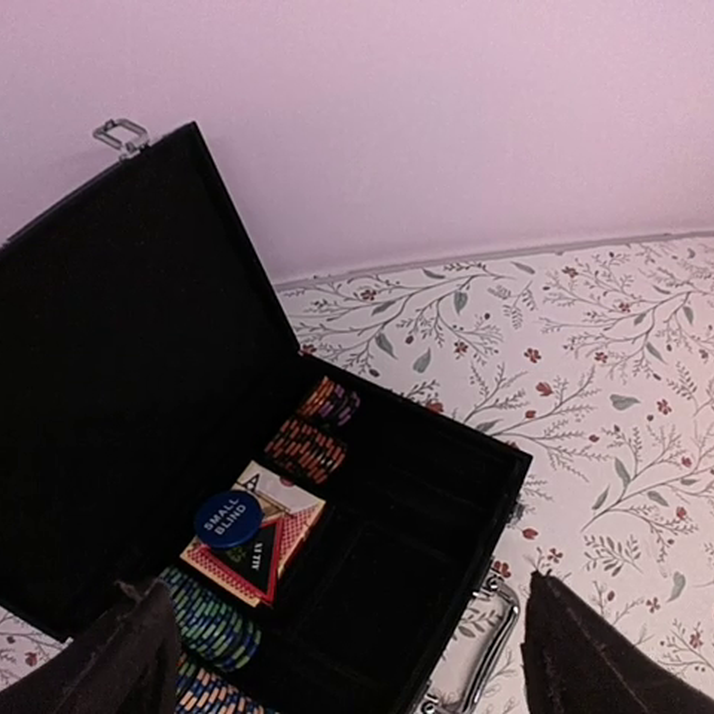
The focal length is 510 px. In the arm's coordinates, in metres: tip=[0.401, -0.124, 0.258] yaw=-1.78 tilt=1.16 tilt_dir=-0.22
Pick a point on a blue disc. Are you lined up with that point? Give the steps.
Blue disc: pixel (228, 521)
Where the gripper would land if it went straight down: (347, 678)
Gap right in the image ≈ -0.081 m
Gap up in the image ≈ 0.101 m
Image right, in the arm's axes = (cos(yaw), sin(yaw)) = (cos(-1.78), sin(-1.78)) = (-0.208, -0.978)
Image up, in the arm's axes = (-sin(yaw), cos(yaw)) = (0.978, -0.208)
Move = gap right × image right + gap up × image up = -0.081 × (-0.208, -0.978) + 0.101 × (0.978, -0.208) = (0.116, 0.058) m
Target = tip + move = (0.401, -0.124) + (0.116, 0.058) = (0.517, -0.066) m
Length of the move = √(0.116² + 0.058²) = 0.130 m
Lined up (within 0.02 m)? 0.130 ≥ 0.02, so no
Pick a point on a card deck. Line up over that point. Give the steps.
Card deck: pixel (301, 525)
Where the gripper would land if it went straight down: (347, 678)
Gap right in the image ≈ -0.032 m
Gap up in the image ≈ 0.105 m
Image right, in the arm's axes = (cos(yaw), sin(yaw)) = (cos(-1.78), sin(-1.78)) = (-0.208, -0.978)
Image up, in the arm's axes = (-sin(yaw), cos(yaw)) = (0.978, -0.208)
Move = gap right × image right + gap up × image up = -0.032 × (-0.208, -0.978) + 0.105 × (0.978, -0.208) = (0.109, 0.009) m
Target = tip + move = (0.401, -0.124) + (0.109, 0.009) = (0.510, -0.115) m
Length of the move = √(0.109² + 0.009²) = 0.109 m
Lined up before the move (within 0.02 m)? 0.109 ≥ 0.02, so no
